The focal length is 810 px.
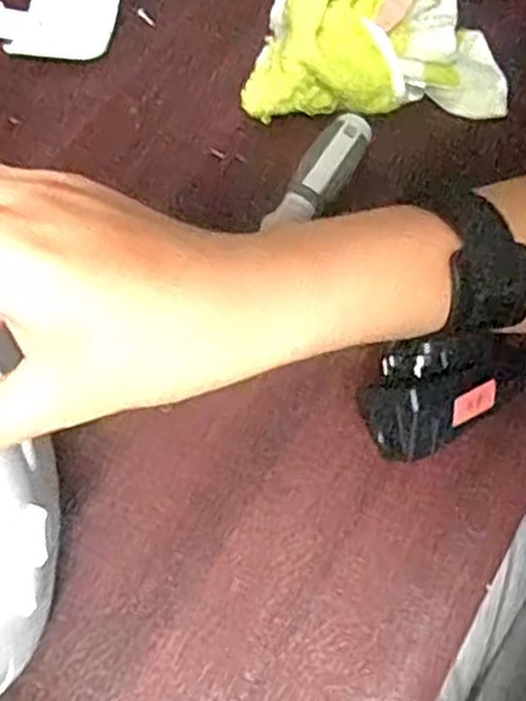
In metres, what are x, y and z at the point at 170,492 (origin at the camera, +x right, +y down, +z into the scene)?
(-0.041, 0.063, 0.379)

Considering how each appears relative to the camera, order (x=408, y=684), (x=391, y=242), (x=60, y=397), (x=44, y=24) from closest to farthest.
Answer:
(x=60, y=397)
(x=391, y=242)
(x=408, y=684)
(x=44, y=24)

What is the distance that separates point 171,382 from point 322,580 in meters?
0.15

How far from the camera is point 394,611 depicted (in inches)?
13.69

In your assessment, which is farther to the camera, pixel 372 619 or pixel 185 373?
pixel 372 619

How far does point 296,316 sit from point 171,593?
0.15 m

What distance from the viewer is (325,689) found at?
0.34m

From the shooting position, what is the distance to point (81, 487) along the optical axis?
1.256 feet

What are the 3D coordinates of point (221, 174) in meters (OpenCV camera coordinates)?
(-0.034, -0.143, 0.651)

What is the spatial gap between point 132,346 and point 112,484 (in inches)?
6.07

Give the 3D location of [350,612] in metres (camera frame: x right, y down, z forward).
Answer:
(0.037, 0.109, 0.348)

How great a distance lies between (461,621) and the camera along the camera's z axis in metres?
0.34

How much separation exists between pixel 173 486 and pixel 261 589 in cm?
6.2

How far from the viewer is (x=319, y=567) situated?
35.8cm

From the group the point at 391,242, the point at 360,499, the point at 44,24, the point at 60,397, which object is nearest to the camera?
the point at 60,397

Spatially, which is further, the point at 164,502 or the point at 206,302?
the point at 164,502

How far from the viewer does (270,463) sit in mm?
381

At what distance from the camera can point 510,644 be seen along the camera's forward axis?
1.654 feet

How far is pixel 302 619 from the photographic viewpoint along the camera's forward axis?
1.145 feet

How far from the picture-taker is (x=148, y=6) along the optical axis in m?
0.56

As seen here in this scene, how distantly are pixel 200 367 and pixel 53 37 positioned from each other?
1.161 ft

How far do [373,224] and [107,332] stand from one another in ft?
0.34

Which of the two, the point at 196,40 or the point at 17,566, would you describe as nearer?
the point at 17,566
